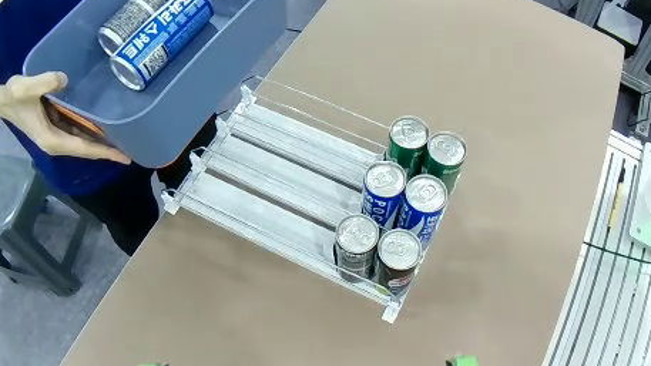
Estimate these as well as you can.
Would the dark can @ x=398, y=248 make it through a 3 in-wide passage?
yes
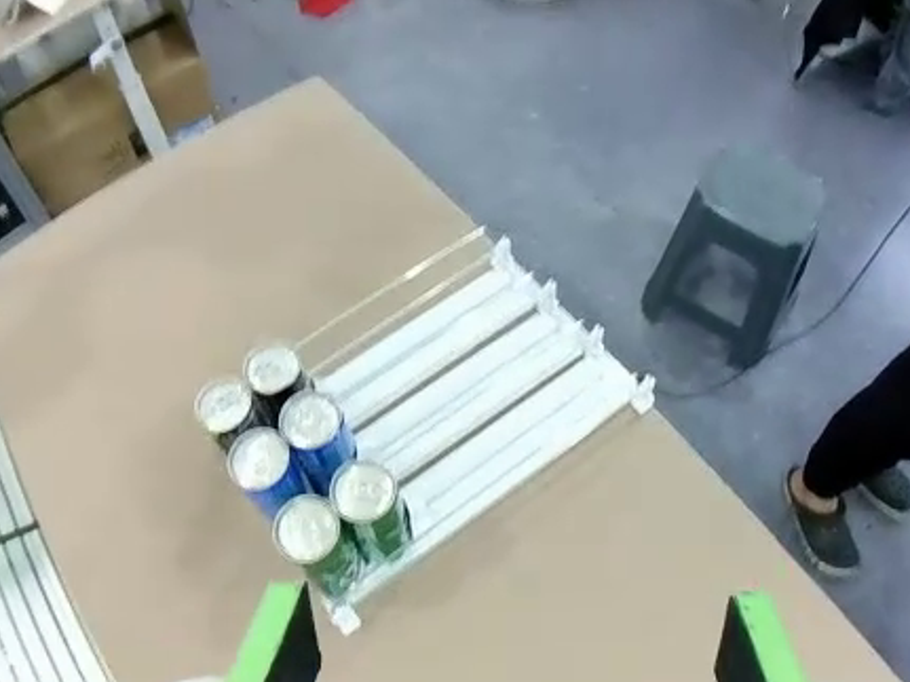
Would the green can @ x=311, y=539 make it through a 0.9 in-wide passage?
no
